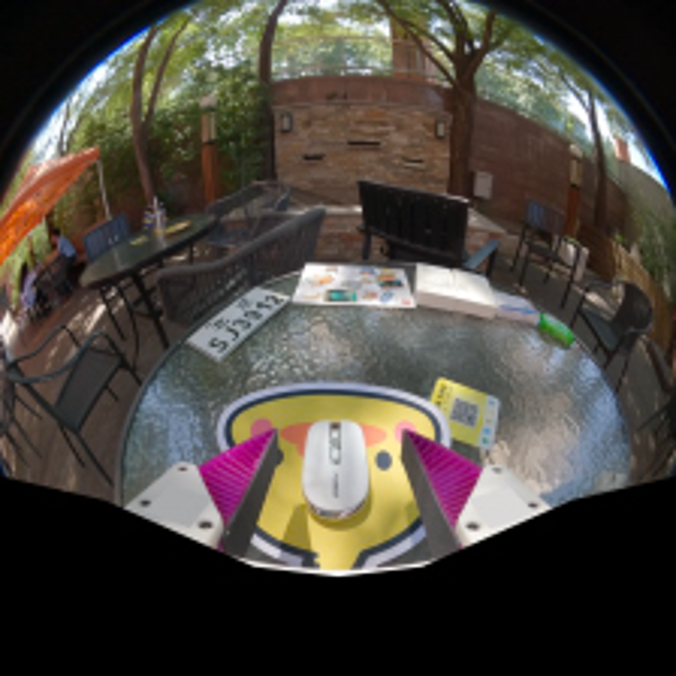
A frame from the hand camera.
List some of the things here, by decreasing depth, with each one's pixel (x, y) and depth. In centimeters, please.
- black metal chair: [245, 212]; 196.3 cm
- black metal chair: [414, 224]; 90.2 cm
- gray wicker chair: [188, 294]; 74.1 cm
- colorful printed sheet: [321, 285]; 48.7 cm
- white box: [436, 285]; 44.3 cm
- green plastic object: [553, 327]; 37.5 cm
- yellow QR code card: [472, 414]; 26.8 cm
- white computer mouse: [333, 469]; 19.4 cm
- yellow mouse pad: [390, 526]; 17.9 cm

